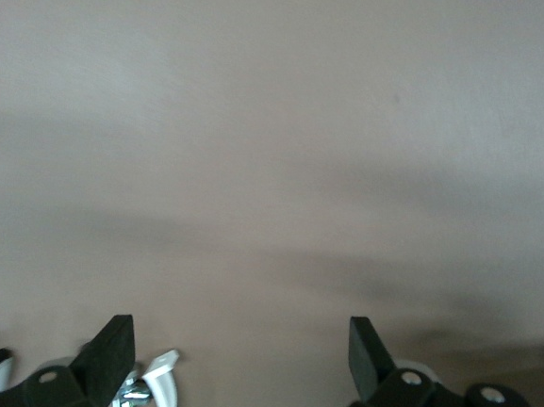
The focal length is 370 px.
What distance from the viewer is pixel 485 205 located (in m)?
0.315

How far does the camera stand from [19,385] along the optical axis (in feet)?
0.348

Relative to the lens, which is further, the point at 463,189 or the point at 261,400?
the point at 261,400

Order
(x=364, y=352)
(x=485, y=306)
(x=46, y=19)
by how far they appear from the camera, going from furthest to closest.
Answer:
1. (x=485, y=306)
2. (x=46, y=19)
3. (x=364, y=352)

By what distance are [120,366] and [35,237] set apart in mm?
248

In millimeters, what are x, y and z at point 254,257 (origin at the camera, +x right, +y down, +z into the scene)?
(-16, 48, 327)

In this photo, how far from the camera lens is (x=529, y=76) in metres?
0.294

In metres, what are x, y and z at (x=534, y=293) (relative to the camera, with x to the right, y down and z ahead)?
(0.236, 0.081, 0.332)

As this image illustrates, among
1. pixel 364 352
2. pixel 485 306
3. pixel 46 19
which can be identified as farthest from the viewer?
pixel 485 306

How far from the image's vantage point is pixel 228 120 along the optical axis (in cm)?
30.3

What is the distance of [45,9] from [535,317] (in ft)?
1.637

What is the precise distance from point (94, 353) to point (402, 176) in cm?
26.5

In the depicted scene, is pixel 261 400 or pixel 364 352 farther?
pixel 261 400

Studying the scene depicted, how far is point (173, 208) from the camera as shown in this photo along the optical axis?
31.9 centimetres

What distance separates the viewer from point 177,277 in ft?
1.087

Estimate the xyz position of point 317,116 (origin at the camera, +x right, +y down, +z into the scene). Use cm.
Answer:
(3.7, -7.2, 30.2)

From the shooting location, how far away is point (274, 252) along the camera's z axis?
0.326 metres

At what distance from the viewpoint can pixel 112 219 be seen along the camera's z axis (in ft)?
1.054

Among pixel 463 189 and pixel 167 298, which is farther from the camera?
pixel 167 298

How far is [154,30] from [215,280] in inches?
8.58

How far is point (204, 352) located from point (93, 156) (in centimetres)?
20.6

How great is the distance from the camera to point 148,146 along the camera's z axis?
30.8cm

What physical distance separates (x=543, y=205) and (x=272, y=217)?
9.16 inches
